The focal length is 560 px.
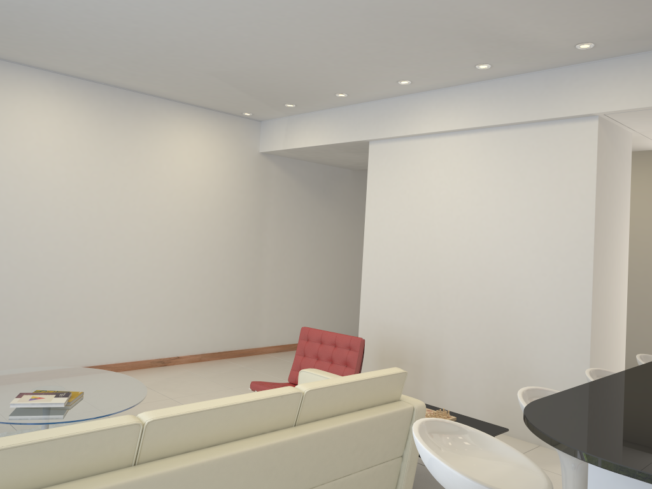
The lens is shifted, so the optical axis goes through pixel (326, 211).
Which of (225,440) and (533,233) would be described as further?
(533,233)

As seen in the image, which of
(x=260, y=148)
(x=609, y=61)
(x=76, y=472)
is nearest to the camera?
(x=76, y=472)

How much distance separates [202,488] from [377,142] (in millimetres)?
4629

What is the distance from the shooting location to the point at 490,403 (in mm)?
5078

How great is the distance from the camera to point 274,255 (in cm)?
791

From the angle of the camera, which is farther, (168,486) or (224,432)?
(224,432)

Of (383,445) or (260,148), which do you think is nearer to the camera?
(383,445)

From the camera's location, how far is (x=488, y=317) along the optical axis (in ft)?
16.9

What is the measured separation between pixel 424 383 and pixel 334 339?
1309 mm

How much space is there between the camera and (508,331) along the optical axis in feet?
16.4

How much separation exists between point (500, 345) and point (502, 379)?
0.98 feet

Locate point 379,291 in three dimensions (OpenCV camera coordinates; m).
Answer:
(0.58, 0.87, 6.11)

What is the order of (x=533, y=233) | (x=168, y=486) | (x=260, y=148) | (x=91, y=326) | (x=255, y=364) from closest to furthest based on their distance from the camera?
(x=168, y=486)
(x=533, y=233)
(x=91, y=326)
(x=255, y=364)
(x=260, y=148)

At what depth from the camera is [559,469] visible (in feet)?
13.9

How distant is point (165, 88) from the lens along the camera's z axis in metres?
6.29

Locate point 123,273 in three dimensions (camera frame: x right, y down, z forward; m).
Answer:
(-2.29, 0.71, 6.39)

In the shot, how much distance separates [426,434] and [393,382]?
3.84 feet

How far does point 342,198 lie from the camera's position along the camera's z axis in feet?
29.1

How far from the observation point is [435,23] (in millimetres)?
4010

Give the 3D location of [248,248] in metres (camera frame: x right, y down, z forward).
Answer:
(-1.04, 0.50, 7.60)

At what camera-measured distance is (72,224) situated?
5990 mm

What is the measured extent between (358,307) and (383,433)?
6.19m

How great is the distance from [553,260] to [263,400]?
127 inches
